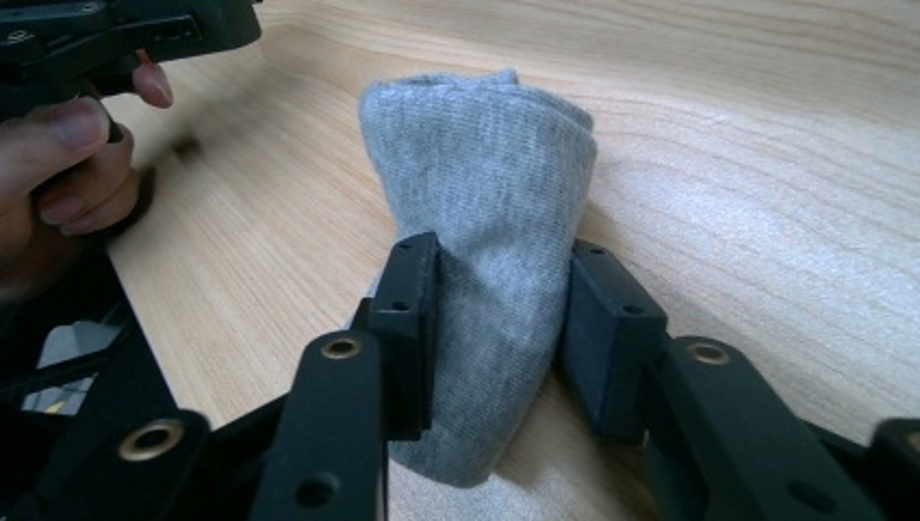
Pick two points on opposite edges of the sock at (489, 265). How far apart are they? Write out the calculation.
Actual span ≈ 6.6 cm
Edges: (473, 80), (506, 443)
Apparent span = sqrt((506 - 473)^2 + (443 - 80)^2) = 364 px
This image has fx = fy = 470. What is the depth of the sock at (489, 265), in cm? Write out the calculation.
Depth = focal length * actual span / apparent span = 470 * 6.6 / 364 = 8.5 cm
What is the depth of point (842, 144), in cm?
9.8
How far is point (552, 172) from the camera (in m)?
0.084
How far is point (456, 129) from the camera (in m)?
0.084
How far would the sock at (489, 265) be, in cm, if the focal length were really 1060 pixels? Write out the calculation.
Depth = focal length * actual span / apparent span = 1060 * 6.6 / 364 = 19.2 cm
